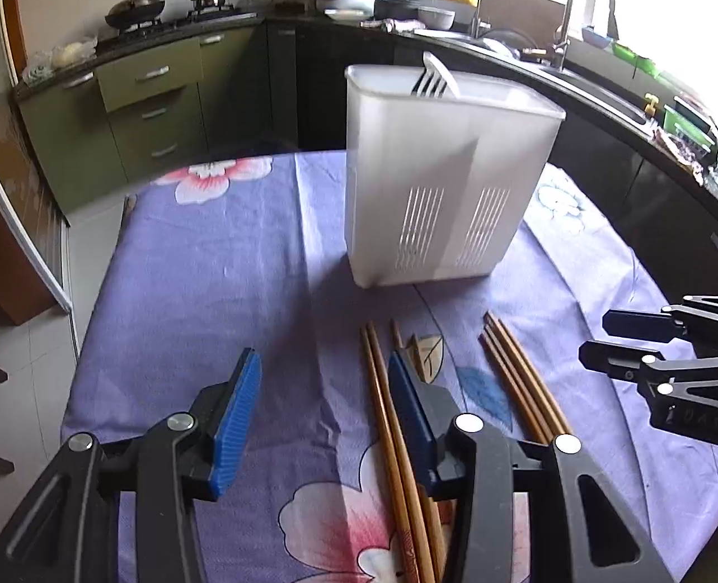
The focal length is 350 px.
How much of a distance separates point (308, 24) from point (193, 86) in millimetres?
644

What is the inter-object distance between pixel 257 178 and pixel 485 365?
31.4cm

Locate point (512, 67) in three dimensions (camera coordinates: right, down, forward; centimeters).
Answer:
(40.7, -55.4, 67.6)

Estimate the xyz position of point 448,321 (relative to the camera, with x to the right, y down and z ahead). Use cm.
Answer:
(7.1, 2.4, 26.5)

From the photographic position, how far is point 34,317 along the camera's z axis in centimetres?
95.3

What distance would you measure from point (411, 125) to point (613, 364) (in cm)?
17.7

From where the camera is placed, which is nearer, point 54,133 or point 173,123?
point 54,133

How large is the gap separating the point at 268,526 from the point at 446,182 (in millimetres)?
236

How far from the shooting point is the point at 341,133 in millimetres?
1388

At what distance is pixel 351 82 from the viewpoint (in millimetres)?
170

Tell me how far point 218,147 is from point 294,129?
0.437m

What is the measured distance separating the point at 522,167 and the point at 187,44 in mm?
1566

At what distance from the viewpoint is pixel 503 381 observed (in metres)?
0.234

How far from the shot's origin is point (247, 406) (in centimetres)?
9.7

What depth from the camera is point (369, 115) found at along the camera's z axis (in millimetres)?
166

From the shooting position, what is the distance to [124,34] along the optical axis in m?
1.065

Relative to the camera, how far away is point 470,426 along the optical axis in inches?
3.30

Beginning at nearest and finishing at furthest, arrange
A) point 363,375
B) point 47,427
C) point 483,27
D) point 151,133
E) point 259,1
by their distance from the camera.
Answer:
point 363,375 → point 47,427 → point 483,27 → point 151,133 → point 259,1

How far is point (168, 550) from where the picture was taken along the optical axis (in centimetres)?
4.1

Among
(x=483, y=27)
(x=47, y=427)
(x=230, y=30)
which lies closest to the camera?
(x=47, y=427)

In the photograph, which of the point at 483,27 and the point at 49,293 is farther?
the point at 483,27

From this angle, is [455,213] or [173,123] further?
[173,123]

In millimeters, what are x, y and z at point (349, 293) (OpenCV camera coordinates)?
(-8, 1, 275)
